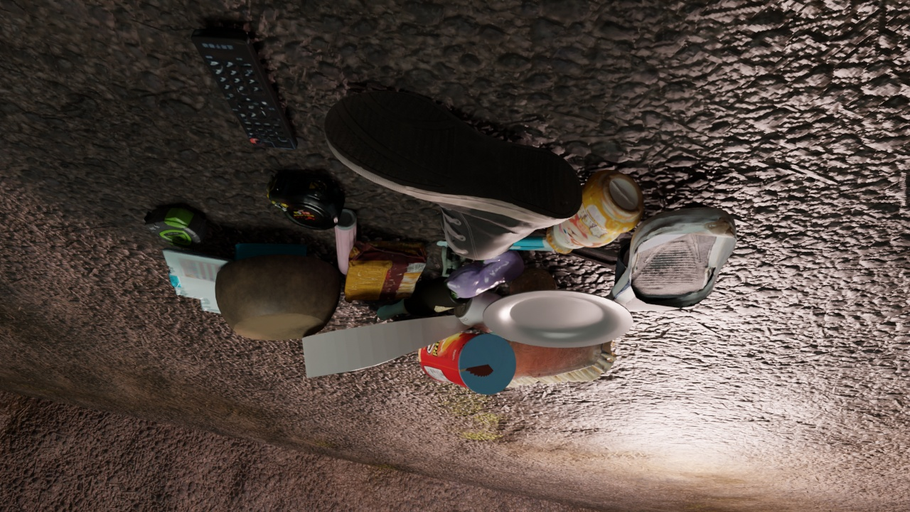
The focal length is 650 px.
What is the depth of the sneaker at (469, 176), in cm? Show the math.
Edge pixels: (326, 114), (568, 218)
Real size across the view ~ 24.4 cm
Size in pixels = sqrt((568 - 326)**2 + (218 - 114)**2) = 263 px
Depth = focal length * real size / size in pixels = 650 * 24.4 / 263 = 60.3 cm
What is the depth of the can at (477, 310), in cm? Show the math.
Edge pixels: (490, 291), (478, 331)
Real size across the view ~ 5.8 cm
Size in pixels = sqrt((490 - 478)**2 + (331 - 291)**2) = 42 px
Depth = focal length * real size / size in pixels = 650 * 5.8 / 42 = 89.8 cm
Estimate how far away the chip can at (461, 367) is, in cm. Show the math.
Edge pixels: (420, 348), (513, 377)
Real size across the view ~ 14.5 cm
Size in pixels = sqrt((513 - 420)**2 + (377 - 348)**2) = 97 px
Depth = focal length * real size / size in pixels = 650 * 14.5 / 97 = 97.2 cm
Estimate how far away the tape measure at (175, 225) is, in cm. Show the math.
Edge pixels: (147, 213), (204, 236)
Real size across the view ~ 7.8 cm
Size in pixels = sqrt((204 - 147)**2 + (236 - 213)**2) = 61 px
Depth = focal length * real size / size in pixels = 650 * 7.8 / 61 = 83.1 cm
